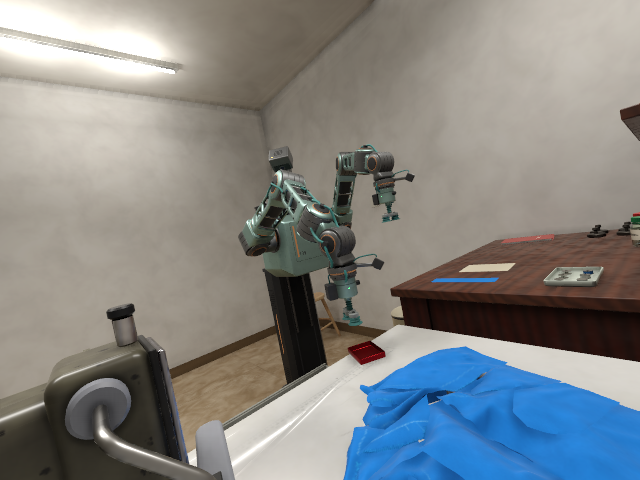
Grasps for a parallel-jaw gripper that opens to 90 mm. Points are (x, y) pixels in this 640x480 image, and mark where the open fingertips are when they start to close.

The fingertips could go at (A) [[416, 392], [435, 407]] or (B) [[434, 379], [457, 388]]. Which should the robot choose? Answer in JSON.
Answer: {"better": "A", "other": "misses"}

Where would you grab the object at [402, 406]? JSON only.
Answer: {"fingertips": [[404, 398], [421, 412]]}

